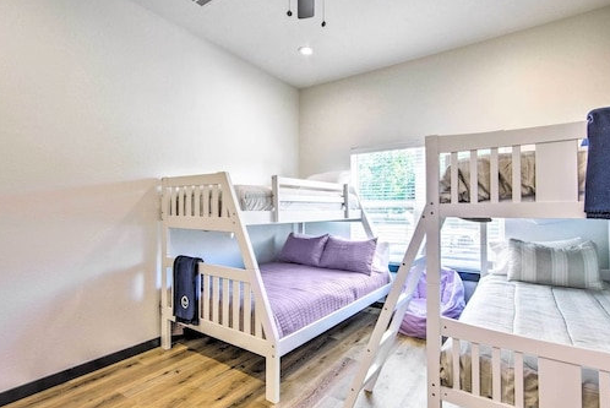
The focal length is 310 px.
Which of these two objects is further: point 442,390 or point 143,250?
point 143,250

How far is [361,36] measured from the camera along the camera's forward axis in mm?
2881

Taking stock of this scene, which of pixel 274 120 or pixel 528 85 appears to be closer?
pixel 528 85

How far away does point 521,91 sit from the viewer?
269 centimetres

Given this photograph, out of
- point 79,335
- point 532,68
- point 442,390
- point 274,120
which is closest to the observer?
point 442,390

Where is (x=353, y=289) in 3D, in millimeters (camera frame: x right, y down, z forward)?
(431, 744, 2625)

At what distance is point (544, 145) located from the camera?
3.62ft

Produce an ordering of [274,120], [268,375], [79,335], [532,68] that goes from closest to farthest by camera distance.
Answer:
[268,375] < [79,335] < [532,68] < [274,120]

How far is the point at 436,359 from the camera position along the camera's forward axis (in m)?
1.35

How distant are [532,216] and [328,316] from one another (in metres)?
1.61

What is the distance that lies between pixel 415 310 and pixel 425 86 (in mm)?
2301

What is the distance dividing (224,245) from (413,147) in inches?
88.4

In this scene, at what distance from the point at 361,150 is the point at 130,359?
2.97 meters

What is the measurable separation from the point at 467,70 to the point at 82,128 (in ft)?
10.9

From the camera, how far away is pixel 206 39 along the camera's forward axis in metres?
3.06

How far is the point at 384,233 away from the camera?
3565mm

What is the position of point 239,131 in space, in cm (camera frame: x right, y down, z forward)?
(-68, -77, 341)

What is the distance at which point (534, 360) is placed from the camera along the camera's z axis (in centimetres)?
116

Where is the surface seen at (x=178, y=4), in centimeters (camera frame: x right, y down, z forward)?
(-99, -159, 258)

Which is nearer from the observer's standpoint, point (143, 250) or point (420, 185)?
point (143, 250)

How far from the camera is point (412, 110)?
3.30 m

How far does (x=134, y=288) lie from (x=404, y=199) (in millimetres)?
2716

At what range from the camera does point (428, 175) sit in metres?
1.36
